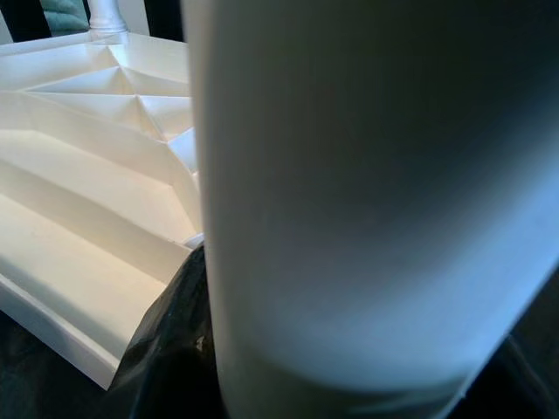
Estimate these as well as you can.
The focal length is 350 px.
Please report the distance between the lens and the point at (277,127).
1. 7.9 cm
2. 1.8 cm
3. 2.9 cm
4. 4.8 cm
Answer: 4.
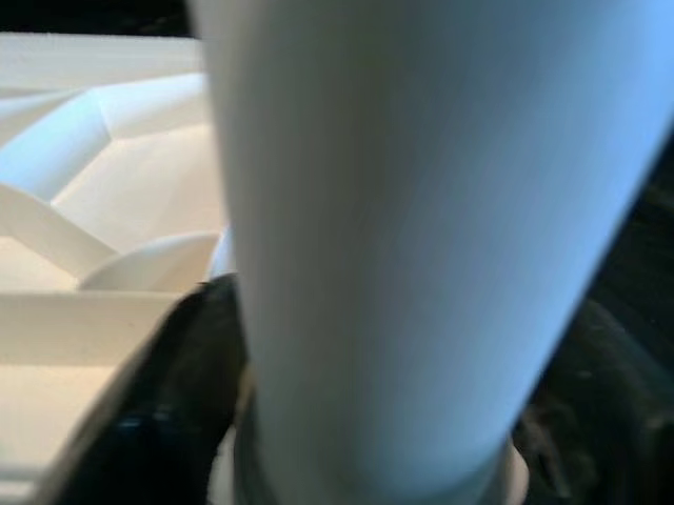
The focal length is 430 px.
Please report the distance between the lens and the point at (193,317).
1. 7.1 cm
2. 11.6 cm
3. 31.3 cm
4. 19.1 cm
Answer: 1.
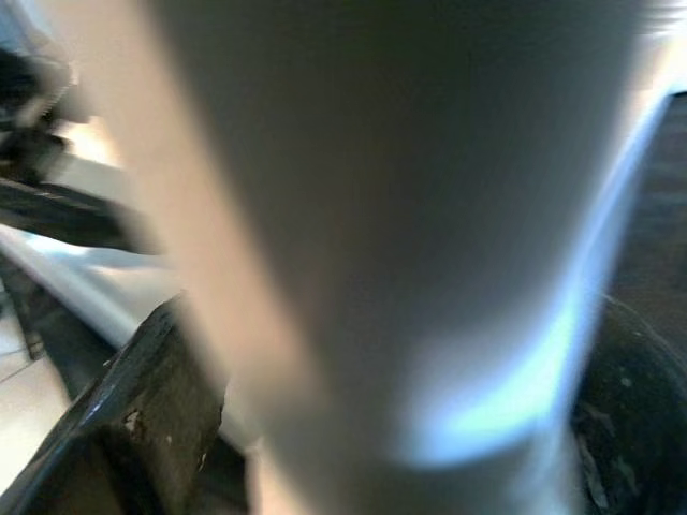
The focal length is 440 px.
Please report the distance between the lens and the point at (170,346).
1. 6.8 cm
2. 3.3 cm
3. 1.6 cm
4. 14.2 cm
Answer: 1.
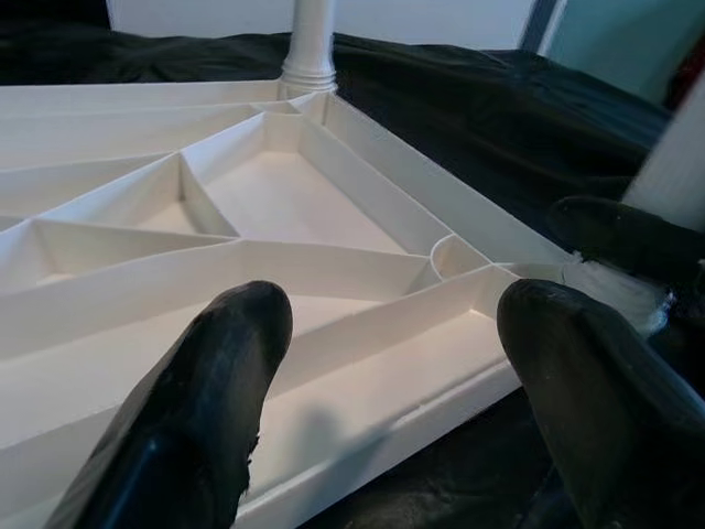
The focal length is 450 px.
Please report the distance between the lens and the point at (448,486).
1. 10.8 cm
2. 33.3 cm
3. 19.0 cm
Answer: 3.
